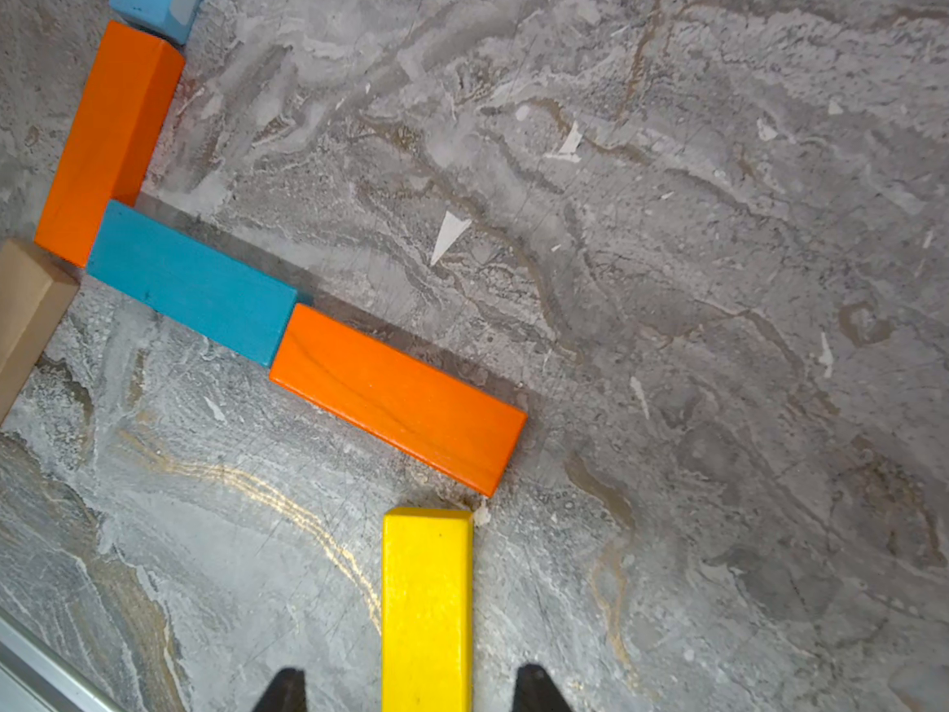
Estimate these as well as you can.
A gripper closing on the orange block near (454,427) needs an opening of about three centimetres.
The camera sees the yellow block near (427,539) at a depth of eighteen centimetres.
The distance between the lens and the orange block near (454,427) is eighteen centimetres.
